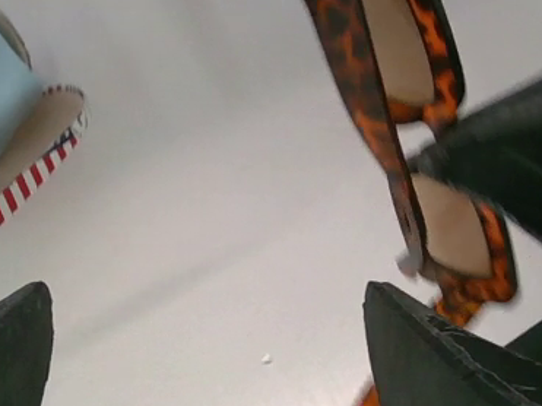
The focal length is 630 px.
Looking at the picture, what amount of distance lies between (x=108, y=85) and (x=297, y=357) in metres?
0.186

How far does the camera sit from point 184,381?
13.16 inches

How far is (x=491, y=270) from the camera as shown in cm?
22.1

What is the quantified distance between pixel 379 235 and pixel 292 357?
0.090 m

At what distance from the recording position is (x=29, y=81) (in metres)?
0.306

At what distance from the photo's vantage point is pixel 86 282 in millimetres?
327

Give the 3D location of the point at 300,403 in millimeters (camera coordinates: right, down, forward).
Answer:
(16, 113, 353)

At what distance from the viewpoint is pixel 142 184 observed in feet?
1.130

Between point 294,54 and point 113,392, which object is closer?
point 113,392

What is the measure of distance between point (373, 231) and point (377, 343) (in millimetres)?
249

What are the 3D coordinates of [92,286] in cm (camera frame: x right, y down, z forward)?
(-9.5, 4.5, 32.7)

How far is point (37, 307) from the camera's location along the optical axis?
128mm

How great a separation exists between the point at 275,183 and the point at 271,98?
5.1 centimetres

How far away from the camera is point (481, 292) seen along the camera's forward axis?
230 mm

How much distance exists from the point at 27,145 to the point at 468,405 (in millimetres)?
263

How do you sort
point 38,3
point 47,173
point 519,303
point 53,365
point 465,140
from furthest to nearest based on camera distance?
point 519,303 > point 38,3 > point 53,365 > point 47,173 > point 465,140

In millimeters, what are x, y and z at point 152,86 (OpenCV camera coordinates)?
(-68, -66, 355)

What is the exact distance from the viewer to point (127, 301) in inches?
13.05

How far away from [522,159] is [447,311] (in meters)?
0.087

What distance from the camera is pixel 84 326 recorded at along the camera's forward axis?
32.2cm

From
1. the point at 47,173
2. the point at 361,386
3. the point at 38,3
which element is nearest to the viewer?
the point at 47,173

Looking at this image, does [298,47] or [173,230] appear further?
[298,47]

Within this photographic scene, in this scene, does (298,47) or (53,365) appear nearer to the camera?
(53,365)
